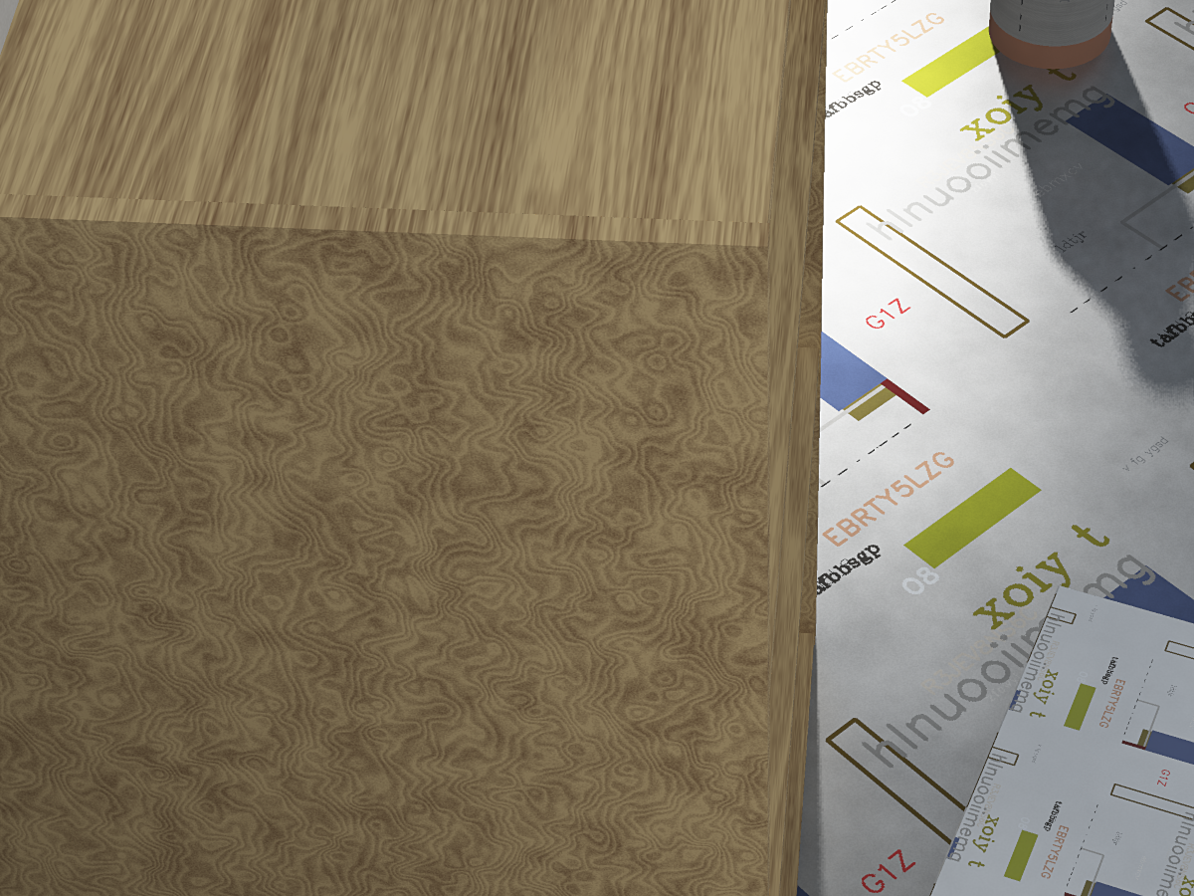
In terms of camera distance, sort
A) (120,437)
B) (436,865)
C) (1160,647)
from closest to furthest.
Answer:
(120,437)
(436,865)
(1160,647)

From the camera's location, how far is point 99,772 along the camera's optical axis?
805 millimetres

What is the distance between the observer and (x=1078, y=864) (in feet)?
3.507

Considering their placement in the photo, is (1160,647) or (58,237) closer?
(58,237)

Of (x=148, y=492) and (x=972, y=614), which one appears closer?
(x=148, y=492)

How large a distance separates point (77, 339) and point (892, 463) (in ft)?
2.207

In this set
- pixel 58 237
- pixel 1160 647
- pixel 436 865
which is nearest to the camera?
pixel 58 237

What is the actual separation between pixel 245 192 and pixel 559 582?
0.447 ft

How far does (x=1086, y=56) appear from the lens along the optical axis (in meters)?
1.487

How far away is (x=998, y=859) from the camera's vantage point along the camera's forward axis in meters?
1.072

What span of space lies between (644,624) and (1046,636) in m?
0.447

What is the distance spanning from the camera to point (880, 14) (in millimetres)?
1525

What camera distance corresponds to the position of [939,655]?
1220 mm

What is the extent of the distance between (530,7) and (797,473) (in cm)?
38.5

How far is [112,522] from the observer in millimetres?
725

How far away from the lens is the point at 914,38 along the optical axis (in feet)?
4.955

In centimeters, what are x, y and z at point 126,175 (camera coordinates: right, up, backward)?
(-10.9, 6.3, -66.1)

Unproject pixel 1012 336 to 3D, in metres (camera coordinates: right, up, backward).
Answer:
(0.197, 0.053, -1.352)

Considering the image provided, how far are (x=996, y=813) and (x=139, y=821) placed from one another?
39.0cm

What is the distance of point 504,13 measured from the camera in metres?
0.696

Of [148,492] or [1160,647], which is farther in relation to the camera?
[1160,647]

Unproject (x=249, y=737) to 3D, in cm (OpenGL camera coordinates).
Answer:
(-9.6, -8.0, -78.5)

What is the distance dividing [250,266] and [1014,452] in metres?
0.701
